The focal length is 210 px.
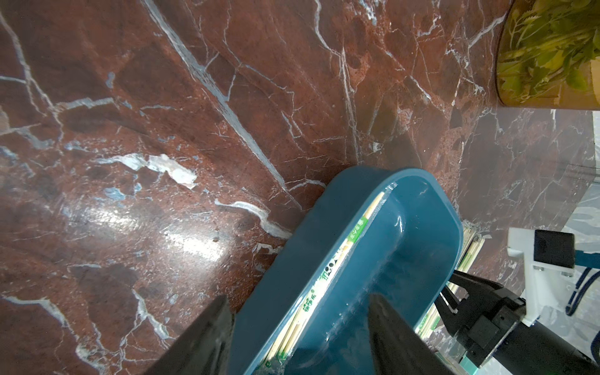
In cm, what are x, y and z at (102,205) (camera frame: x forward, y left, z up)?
(13.3, 12.5, -1.1)

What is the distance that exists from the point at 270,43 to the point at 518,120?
396 mm

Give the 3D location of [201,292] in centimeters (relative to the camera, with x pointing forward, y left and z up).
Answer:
(17.8, 8.3, -8.4)

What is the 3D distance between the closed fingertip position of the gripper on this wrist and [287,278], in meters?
0.069

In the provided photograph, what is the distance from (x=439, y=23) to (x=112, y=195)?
0.309 meters

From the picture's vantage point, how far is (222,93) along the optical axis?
5.69 inches

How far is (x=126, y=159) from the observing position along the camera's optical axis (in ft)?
0.434

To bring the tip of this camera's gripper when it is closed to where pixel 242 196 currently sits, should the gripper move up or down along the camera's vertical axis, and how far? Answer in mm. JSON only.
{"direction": "up", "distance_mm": 43}

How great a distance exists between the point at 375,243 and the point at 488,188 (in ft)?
0.788

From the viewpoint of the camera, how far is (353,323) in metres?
0.259

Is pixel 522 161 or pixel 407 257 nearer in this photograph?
pixel 407 257

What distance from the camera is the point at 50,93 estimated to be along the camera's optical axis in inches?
4.37

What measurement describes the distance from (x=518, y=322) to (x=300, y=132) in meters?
0.278

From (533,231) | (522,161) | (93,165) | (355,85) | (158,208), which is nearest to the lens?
(93,165)

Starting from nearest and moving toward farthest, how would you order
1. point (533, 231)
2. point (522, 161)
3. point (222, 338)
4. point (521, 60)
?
point (222, 338)
point (533, 231)
point (521, 60)
point (522, 161)

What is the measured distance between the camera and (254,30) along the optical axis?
14.2cm

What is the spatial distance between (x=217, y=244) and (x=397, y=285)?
0.207 meters

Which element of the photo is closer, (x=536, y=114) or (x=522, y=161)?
(x=536, y=114)

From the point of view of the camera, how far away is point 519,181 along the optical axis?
38.2 cm

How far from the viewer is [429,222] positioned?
0.234m

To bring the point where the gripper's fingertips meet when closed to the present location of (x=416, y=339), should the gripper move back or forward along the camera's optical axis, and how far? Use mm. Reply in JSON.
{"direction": "back", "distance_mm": 28}

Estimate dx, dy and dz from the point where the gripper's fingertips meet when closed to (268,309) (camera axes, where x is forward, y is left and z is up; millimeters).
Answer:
(61, 22, -35)

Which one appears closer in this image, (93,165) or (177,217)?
(93,165)

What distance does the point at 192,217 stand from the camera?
15.9 cm

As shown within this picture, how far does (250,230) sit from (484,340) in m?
0.255

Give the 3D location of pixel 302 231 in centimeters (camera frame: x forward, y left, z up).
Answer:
(18.3, -0.3, -3.7)

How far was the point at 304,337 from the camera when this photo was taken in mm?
243
